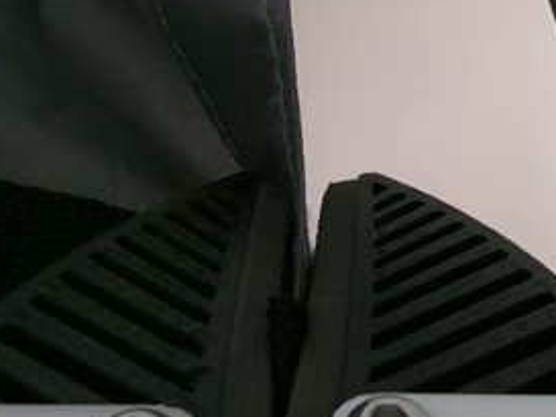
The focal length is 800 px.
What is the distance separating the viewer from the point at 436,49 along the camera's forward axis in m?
0.485

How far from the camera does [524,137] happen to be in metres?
0.514

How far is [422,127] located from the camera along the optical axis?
473 millimetres

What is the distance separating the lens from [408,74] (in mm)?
472

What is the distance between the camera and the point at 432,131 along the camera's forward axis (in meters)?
0.476

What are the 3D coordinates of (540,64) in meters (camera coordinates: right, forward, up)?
(0.182, 0.530, 0.100)

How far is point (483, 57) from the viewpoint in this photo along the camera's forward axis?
1.653 ft

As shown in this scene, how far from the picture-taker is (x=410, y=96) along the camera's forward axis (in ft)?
1.545

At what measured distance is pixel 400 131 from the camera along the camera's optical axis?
465 mm

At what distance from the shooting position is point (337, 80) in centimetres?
44.7
